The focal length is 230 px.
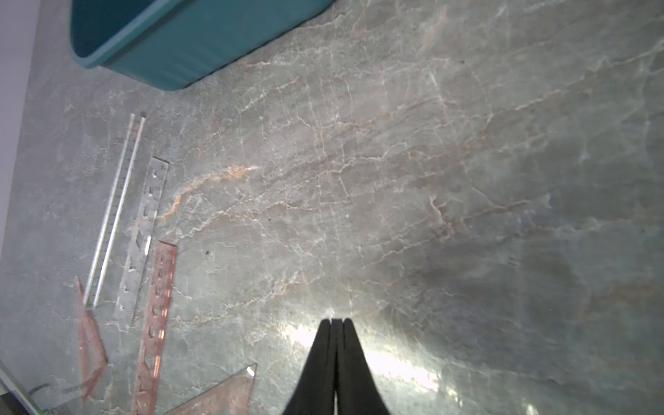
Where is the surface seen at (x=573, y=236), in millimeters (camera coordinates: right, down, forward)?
(107, 14, 103)

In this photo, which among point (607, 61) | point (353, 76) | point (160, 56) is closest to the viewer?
point (607, 61)

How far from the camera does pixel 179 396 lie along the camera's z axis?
0.195 m

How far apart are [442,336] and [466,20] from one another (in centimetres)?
16.0

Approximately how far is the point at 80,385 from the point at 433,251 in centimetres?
40.3

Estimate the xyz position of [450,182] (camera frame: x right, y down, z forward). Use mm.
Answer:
(63, -10, 125)

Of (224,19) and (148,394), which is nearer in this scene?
(224,19)

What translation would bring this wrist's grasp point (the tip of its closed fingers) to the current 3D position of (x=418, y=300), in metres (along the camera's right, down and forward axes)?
(0.046, -0.002, 0.031)

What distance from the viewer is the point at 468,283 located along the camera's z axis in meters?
0.118

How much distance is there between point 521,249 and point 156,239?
0.287 metres

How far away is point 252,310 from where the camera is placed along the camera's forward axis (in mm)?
171

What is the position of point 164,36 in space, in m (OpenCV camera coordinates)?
(-0.116, -0.107, 0.160)

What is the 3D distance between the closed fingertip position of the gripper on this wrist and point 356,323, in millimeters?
49

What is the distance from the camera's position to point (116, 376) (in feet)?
0.772

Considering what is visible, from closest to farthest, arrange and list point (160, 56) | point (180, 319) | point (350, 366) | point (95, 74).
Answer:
1. point (350, 366)
2. point (160, 56)
3. point (180, 319)
4. point (95, 74)

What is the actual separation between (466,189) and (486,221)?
0.058 feet

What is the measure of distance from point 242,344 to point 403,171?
0.530ft

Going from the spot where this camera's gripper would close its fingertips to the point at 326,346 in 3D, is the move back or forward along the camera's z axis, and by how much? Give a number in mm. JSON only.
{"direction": "back", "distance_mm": 17}

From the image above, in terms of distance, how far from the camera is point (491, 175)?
11.8 centimetres

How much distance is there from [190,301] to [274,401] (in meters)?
0.103

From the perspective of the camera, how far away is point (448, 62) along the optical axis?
131 mm

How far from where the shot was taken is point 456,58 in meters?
0.129

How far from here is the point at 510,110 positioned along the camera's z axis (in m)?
0.117

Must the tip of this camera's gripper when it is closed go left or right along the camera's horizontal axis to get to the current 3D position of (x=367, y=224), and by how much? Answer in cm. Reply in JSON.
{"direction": "right", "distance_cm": 2.1}

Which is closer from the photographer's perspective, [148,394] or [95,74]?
[148,394]

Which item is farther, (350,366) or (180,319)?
(180,319)

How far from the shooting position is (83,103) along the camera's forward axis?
324 millimetres
